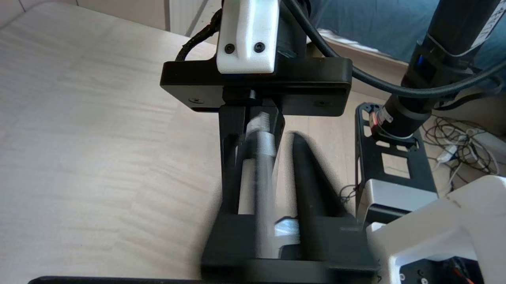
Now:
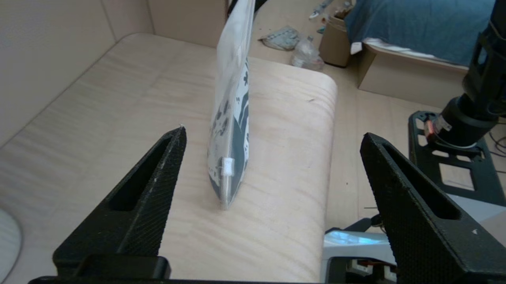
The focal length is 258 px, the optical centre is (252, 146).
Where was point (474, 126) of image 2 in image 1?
[412, 118]
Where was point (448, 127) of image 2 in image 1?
[390, 119]
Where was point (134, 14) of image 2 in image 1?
out of view
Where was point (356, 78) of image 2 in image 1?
hidden
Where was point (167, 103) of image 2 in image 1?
[91, 89]
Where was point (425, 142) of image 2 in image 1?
[370, 133]
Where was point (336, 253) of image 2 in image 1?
[287, 241]
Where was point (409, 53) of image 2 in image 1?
[356, 46]
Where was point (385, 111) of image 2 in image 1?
hidden
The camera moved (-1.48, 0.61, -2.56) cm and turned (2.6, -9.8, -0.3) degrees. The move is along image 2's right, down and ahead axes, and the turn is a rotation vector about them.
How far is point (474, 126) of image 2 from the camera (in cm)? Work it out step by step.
In image 1: (412, 118)
Lens distortion: small
With the camera's turn undone = (412, 118) rotated by (-2.6, 9.8, 0.3) degrees = (480, 128)
Parallax in x = 480 − 474 = 6 px, too small to triangulate
Depth by eye ≈ 47.2 cm
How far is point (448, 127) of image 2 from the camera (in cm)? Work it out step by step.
In image 1: (390, 119)
Lens distortion: small
With the camera's turn undone = (390, 119) rotated by (-2.6, 9.8, 0.3) degrees = (453, 129)
Parallax in x = 453 − 448 = 5 px, too small to triangulate
Depth by eye ≈ 50.7 cm
